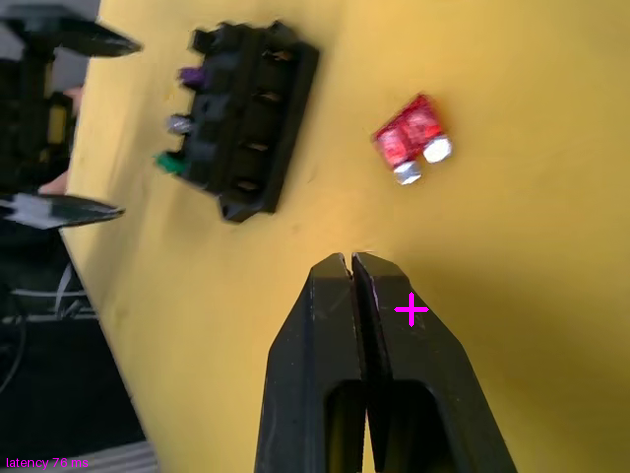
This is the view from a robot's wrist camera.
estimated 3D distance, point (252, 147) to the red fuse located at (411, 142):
2.5 inches
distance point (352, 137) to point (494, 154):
1.9 inches
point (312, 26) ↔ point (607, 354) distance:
5.6 inches
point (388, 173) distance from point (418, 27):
1.7 inches
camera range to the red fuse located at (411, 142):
4.1 inches
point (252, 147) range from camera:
5.6 inches
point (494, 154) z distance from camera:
3.6 inches
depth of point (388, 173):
4.4 inches
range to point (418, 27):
4.4 inches
